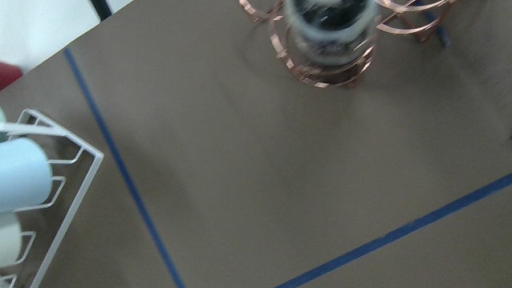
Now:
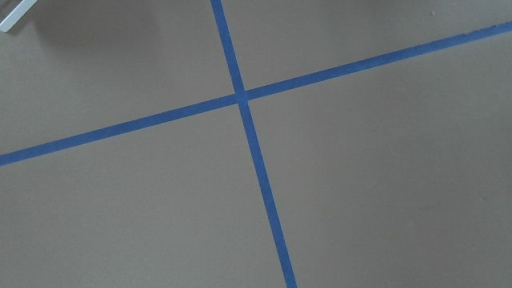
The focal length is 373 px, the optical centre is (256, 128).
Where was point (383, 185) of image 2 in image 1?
out of view
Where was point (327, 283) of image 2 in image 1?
out of view
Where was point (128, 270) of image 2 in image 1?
out of view
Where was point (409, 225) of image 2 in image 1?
out of view
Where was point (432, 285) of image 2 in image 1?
out of view
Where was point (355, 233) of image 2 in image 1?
out of view
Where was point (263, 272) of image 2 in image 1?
out of view
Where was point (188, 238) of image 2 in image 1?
out of view
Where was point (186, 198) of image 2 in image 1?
out of view
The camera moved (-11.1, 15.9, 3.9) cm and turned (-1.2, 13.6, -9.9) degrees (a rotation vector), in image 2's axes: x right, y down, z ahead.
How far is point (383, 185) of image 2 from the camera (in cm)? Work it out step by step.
Same point in image 1: out of view, so can't triangulate
Depth: about 37.0 cm
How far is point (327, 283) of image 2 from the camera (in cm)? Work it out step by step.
Same point in image 1: out of view, so can't triangulate
Depth: about 36.7 cm
